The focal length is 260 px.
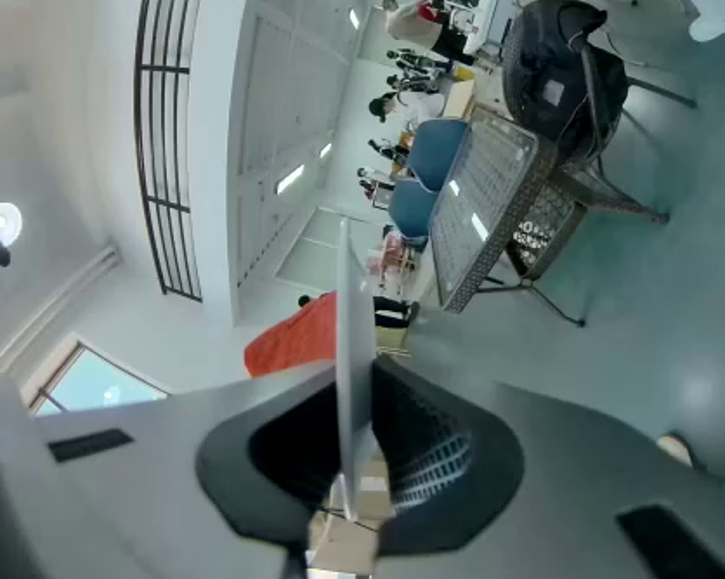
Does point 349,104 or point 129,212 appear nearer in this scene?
point 129,212

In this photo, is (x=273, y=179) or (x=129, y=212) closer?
(x=129, y=212)

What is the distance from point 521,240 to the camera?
975mm

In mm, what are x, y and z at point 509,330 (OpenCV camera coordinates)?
(905, 282, 1521)

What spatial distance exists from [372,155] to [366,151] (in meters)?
0.179

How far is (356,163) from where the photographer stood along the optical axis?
6808 mm

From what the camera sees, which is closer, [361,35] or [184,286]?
[184,286]

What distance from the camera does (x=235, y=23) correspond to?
129.2 centimetres

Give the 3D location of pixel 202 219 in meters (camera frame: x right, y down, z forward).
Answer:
(-1.780, -0.709, 2.562)

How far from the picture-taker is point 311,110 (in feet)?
14.432

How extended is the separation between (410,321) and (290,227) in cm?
380.6

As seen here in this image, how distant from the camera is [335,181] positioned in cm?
718.0

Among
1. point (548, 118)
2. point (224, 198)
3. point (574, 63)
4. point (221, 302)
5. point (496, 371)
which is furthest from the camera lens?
point (221, 302)

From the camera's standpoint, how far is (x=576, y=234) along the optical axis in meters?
1.056

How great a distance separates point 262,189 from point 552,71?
13.532 ft

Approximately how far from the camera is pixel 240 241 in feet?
12.359

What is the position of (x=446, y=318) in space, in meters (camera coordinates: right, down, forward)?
(0.840, 0.304, 2.591)

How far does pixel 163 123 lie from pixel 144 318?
107.15 inches

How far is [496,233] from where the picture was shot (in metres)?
0.655

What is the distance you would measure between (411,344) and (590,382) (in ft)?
8.963

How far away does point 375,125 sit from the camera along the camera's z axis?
6.042 m

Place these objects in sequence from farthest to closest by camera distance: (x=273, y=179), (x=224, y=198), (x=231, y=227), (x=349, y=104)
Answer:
1. (x=349, y=104)
2. (x=273, y=179)
3. (x=231, y=227)
4. (x=224, y=198)

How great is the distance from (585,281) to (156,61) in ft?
12.643
